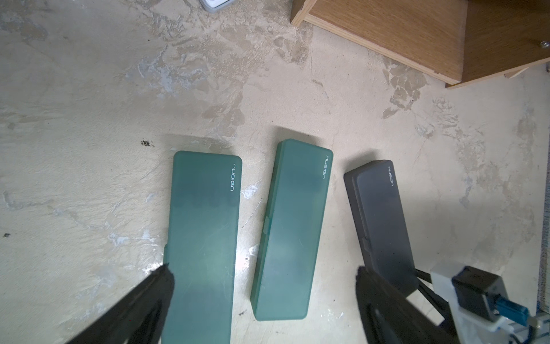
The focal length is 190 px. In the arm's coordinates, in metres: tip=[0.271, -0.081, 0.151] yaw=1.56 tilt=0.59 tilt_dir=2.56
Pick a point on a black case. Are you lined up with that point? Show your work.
Black case: pixel (371, 182)
Going straight down, the gripper lands at: (230, 221)
Error right in the picture ≈ 0.189 m
Error up in the picture ≈ 0.035 m
Picture right, in the arm's axes = (cos(yaw), sin(yaw)) = (cos(1.56), sin(1.56)) = (0.011, 1.000)
Picture up, in the arm's axes = (-sin(yaw), cos(yaw)) = (-1.000, 0.011)
Move = error right × picture right + error up × picture up = 0.189 × (0.011, 1.000) + 0.035 × (-1.000, 0.011) = (-0.033, 0.189) m
Goal = tip + move = (0.271, -0.081) + (-0.033, 0.189) = (0.238, 0.108) m
Distance to move = √((-0.033)² + 0.189²) = 0.192 m
Lined up (within 0.02 m)? 0.192 ≥ 0.02, so no
